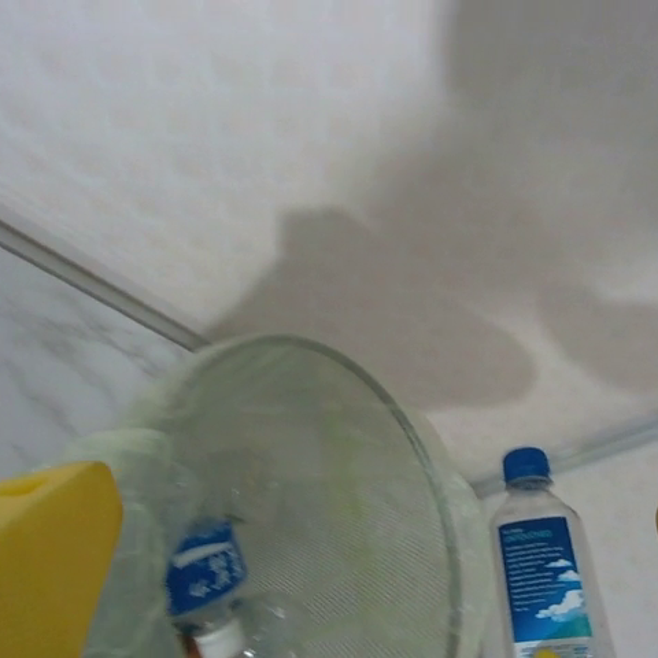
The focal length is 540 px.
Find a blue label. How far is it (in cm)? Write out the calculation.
Location: (207, 568)
Edges: (187, 537), (213, 599)
Span in pixels = √((213 - 187)² + (599 - 537)²) = 67 px
Physical span ≈ 4.5 cm
Distance from the camera = focal length × physical span / span in pixels = 540 × 4.5 / 67 = 36.3 cm
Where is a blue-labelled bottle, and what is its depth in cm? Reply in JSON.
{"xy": [551, 610], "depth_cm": 28.3}
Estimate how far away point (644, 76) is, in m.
0.436
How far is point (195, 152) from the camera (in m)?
0.497
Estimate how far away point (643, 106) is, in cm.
45.6
